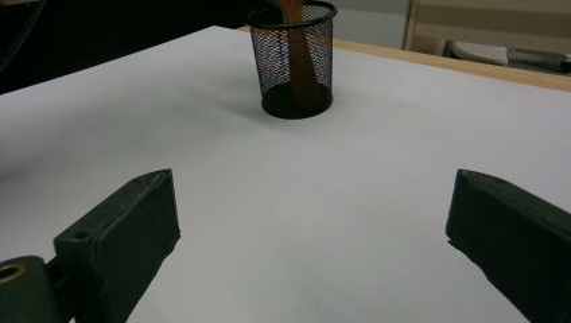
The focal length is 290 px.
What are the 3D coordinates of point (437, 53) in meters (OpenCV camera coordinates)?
(0.901, -0.641, 1.725)

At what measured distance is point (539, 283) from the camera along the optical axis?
0.208 ft

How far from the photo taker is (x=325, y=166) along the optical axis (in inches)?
9.92

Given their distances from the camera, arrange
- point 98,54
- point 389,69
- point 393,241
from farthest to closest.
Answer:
point 98,54 → point 389,69 → point 393,241

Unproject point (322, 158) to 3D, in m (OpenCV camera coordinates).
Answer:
(0.033, -0.003, 0.260)

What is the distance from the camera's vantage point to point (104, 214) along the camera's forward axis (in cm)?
6.4

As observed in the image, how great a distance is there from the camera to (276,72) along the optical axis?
28.7 centimetres

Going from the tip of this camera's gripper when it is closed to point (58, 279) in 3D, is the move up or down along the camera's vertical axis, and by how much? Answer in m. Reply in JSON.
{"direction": "down", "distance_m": 0.017}

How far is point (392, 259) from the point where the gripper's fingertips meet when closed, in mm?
102

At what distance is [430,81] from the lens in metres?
0.356

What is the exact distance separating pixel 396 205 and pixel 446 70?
10.01 inches

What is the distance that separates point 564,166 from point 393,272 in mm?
174

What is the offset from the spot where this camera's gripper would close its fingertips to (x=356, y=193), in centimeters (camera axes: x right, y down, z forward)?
(4.6, 1.8, 11.1)

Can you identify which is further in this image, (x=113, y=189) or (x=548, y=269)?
(x=113, y=189)

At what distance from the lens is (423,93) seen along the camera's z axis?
1.097ft

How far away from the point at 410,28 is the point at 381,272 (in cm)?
146.6

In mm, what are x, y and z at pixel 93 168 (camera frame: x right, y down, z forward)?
(-183, 7, 279)

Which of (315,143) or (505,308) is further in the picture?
(315,143)

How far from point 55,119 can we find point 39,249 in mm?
229

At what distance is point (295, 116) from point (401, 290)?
0.658 ft

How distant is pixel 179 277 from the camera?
0.182 m

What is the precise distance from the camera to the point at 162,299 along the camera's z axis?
172 mm

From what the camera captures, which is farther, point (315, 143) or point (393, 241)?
point (315, 143)

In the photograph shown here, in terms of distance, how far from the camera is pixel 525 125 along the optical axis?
10.60 inches

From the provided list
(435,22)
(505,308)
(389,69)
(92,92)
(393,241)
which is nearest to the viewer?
(505,308)

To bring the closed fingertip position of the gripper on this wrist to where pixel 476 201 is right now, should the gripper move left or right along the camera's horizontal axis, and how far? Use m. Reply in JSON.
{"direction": "right", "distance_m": 0.043}

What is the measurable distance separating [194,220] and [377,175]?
147 mm
